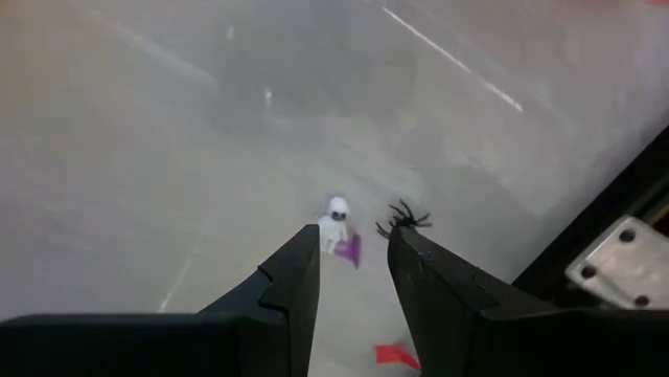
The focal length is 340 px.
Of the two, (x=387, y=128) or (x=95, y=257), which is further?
(x=95, y=257)

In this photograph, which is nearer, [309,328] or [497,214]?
[309,328]

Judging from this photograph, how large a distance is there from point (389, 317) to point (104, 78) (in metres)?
0.223

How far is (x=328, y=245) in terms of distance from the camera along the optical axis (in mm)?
211

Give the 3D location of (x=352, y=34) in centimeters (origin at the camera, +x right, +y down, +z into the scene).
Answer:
(0.9, -7.2, 16.0)

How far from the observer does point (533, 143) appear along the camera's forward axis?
0.190m

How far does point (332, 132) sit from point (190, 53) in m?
0.078

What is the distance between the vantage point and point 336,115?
0.176m

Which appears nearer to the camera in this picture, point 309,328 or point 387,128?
point 309,328

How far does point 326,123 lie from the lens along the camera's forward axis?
17.8cm

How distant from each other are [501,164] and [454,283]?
5.78 inches

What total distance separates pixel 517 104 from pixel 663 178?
0.097 meters

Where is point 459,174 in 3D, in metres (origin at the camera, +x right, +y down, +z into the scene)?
(0.072, -0.007, 0.195)

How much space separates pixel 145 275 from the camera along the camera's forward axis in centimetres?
21.3

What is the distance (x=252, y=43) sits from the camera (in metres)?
0.159

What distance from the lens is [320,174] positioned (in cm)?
19.0

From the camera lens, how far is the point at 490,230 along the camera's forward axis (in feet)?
0.701

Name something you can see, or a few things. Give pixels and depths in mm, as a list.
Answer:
- black spider (407,218): 206 mm
